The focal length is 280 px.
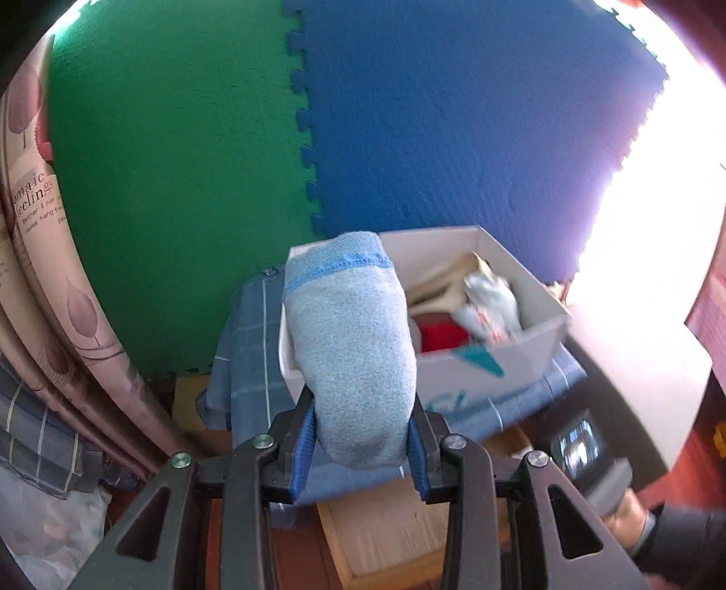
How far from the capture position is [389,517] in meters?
0.380

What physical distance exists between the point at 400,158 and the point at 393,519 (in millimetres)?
662

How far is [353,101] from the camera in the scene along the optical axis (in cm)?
39.2

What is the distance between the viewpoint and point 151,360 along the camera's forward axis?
0.623 m

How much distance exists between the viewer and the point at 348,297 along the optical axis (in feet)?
0.306

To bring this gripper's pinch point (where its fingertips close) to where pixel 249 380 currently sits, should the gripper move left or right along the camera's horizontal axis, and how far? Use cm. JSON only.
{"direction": "left", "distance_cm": 14.8}

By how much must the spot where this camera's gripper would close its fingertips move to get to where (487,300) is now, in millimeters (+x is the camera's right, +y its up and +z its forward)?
(130, 47, 133)

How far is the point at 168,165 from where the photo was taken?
0.377 m

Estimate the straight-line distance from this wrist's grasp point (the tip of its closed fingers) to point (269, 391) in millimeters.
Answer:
244

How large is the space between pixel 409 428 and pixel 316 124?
1.639ft

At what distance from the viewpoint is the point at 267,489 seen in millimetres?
62

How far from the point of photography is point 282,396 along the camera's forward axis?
0.329 meters

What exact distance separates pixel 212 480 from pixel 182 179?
0.539 meters

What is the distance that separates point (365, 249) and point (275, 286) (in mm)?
448

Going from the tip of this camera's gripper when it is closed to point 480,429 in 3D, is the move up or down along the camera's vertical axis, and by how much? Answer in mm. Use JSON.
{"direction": "down", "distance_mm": 98}

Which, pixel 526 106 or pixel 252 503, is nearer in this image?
pixel 252 503

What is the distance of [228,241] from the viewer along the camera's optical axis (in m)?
0.508

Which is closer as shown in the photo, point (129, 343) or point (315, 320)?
point (315, 320)

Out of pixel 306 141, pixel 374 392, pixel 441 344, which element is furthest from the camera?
pixel 306 141

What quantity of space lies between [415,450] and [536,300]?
11.78 inches

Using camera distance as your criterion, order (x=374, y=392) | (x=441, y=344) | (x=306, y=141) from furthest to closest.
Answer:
(x=306, y=141)
(x=441, y=344)
(x=374, y=392)

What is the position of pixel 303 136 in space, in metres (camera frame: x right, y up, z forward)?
(-0.100, 0.313, 0.419)

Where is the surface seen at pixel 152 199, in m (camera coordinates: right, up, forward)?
(-0.407, 0.222, 0.403)

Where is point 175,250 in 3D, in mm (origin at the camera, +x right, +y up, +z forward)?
(-386, 130, 483)

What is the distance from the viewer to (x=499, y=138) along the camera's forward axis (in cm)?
48.2

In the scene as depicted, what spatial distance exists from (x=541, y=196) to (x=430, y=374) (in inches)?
26.66

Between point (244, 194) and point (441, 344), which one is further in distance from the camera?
point (244, 194)
